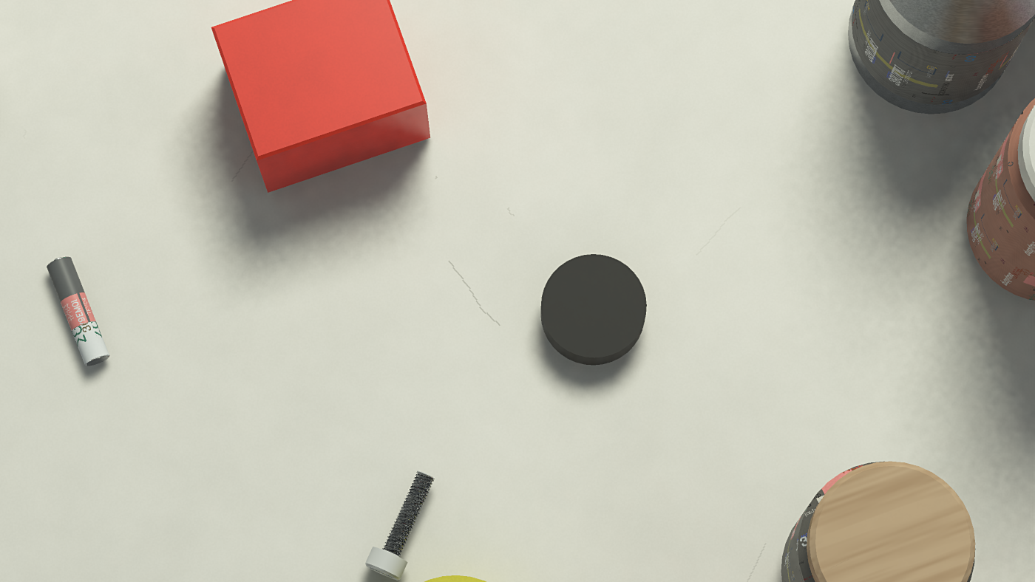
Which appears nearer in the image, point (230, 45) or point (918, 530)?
point (918, 530)

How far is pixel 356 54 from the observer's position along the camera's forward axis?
1.184 m

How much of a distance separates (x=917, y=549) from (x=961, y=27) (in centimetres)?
19.6

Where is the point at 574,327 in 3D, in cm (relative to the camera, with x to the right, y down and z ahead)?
(2.3, 1.4, 120.2)

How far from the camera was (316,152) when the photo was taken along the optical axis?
3.922ft

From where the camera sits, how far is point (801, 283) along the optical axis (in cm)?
122.3

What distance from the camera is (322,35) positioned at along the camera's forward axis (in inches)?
46.69

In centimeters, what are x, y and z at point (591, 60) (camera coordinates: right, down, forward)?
(3.0, -9.4, 124.1)

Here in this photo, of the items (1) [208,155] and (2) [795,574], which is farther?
(1) [208,155]

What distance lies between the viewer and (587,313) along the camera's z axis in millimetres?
1203

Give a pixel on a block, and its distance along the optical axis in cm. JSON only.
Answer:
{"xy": [321, 86], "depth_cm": 118.2}

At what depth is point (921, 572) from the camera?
3.607 ft

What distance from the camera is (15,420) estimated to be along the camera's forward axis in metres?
1.212

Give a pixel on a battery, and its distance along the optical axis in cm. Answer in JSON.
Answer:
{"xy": [77, 311], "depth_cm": 121.0}

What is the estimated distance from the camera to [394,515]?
1.204m

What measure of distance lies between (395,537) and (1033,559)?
0.253 meters

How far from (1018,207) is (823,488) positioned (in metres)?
0.127

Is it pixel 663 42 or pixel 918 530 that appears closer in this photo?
pixel 918 530

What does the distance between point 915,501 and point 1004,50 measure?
0.604ft
